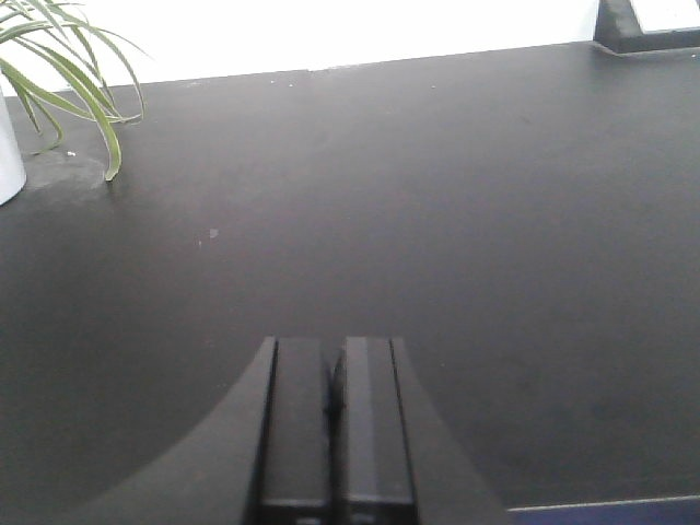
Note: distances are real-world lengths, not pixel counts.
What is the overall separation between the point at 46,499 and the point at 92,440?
0.03m

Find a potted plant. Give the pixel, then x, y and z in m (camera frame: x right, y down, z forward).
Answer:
(65, 66), at (-0.275, -0.174, 0.550)

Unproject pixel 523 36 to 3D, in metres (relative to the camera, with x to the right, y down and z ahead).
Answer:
(0.294, -0.320, 0.860)

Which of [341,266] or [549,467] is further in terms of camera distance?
[341,266]

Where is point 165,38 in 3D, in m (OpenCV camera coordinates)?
(-0.260, -0.303, 0.823)

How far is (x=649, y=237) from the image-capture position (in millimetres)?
389

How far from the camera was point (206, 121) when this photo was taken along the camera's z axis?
2.279ft

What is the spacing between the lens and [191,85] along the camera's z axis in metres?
0.85

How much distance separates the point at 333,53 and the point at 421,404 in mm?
818

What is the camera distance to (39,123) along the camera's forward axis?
74.6cm

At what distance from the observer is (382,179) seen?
1.671 feet

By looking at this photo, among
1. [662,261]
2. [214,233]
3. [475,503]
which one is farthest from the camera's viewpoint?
[214,233]

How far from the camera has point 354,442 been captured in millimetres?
84

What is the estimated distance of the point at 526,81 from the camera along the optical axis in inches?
27.90

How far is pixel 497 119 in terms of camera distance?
607 mm

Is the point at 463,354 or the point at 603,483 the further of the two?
the point at 463,354

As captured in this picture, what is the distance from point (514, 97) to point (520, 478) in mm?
524

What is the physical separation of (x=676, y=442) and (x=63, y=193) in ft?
1.79
